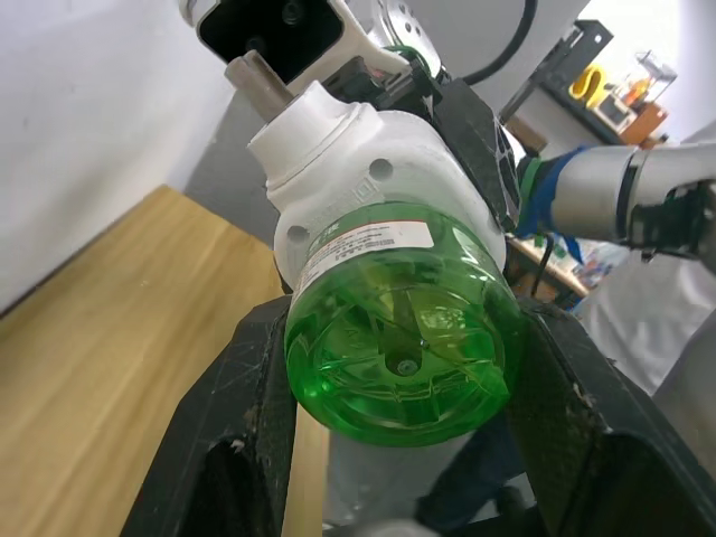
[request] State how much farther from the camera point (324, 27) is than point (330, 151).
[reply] 4.6 cm
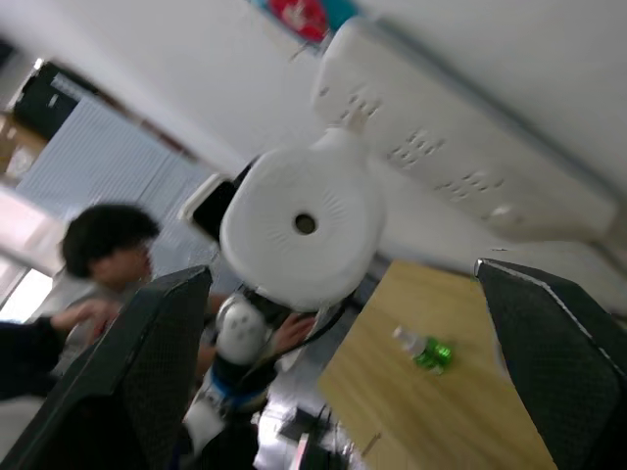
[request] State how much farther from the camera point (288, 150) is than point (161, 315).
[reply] 7.6 cm
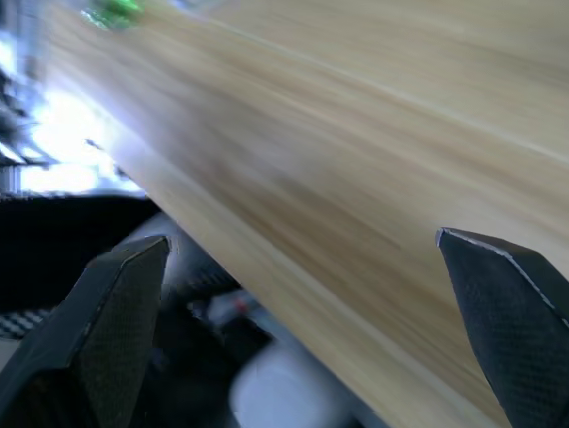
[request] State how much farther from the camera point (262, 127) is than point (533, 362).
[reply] 25.1 cm
